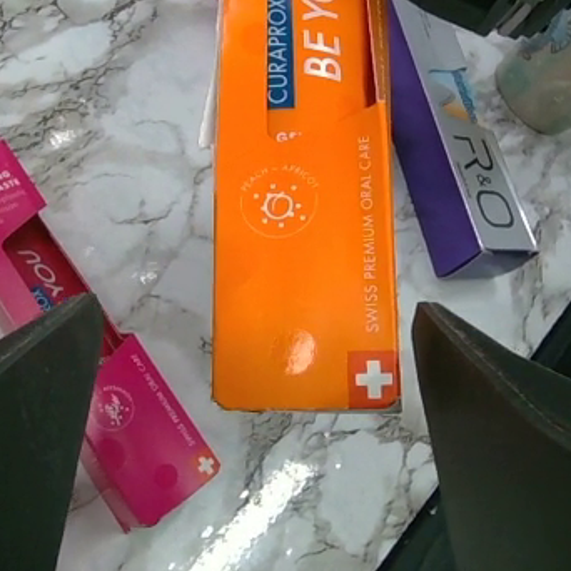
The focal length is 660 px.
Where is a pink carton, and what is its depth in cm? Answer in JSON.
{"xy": [146, 456], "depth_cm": 23.6}
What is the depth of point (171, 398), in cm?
24.6
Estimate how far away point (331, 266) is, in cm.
12.5
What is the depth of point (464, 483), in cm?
11.8
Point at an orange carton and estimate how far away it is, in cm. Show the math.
Pixel: (304, 256)
Edges: (217, 120), (388, 120)
Size in pixels = 388 - 217 = 171 px
Actual size: about 3.6 cm
Depth = focal length * actual size / size in pixels = 660 * 3.6 / 171 = 13.9 cm
